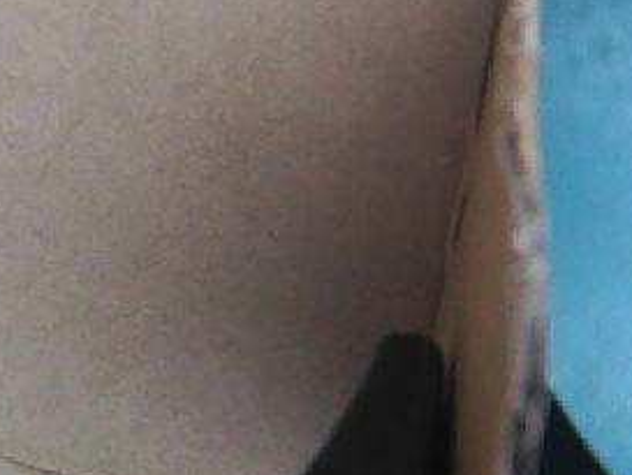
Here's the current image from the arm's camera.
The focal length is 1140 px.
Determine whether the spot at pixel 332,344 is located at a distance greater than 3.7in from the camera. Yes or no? Yes.
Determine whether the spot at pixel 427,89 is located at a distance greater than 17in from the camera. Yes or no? No.
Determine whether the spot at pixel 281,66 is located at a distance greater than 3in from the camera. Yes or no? Yes.
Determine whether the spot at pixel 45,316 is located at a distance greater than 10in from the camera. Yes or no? No.
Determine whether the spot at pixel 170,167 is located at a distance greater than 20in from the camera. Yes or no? No.
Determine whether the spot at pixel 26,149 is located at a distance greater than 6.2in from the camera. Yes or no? Yes.
